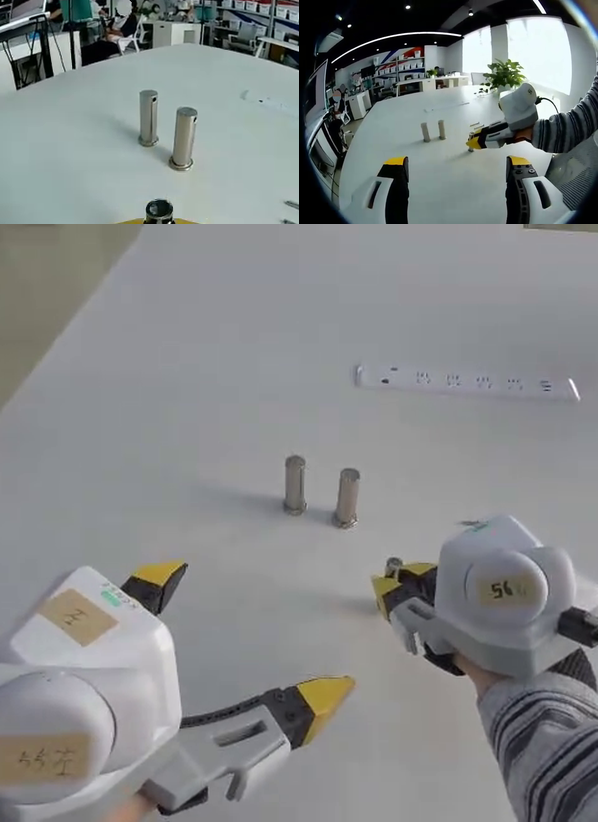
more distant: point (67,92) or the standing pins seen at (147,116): point (67,92)
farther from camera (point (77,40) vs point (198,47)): point (77,40)
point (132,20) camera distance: 235.3 centimetres
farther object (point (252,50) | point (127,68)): point (252,50)
